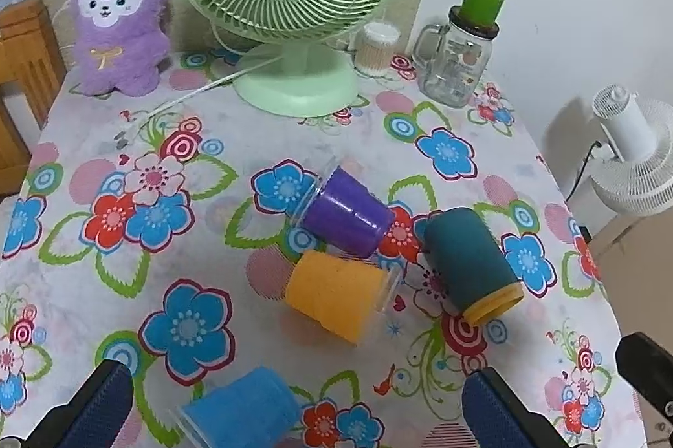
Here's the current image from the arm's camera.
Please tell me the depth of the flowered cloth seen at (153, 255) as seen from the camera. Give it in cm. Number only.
37.1
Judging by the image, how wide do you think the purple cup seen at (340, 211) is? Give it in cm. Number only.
7.7
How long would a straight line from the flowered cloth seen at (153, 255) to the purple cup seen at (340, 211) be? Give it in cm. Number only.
18.4
